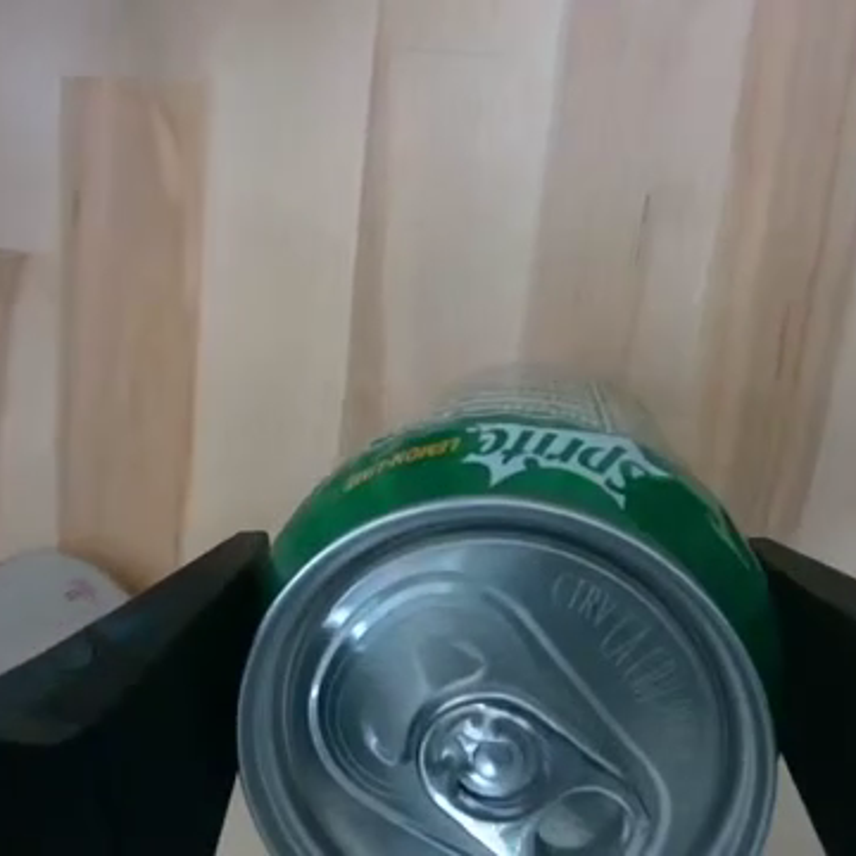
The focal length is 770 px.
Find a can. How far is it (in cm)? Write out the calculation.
Pixel: (512, 666)
Opposite edges: (267, 613), (771, 613)
Span in pixels = 771 - 267 = 504 px
Physical span ≈ 5.6 cm
Distance from the camera = focal length × physical span / span in pixels = 770 × 5.6 / 504 = 8.6 cm
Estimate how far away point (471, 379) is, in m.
0.204
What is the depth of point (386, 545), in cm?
8.0
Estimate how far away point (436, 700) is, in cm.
8.0
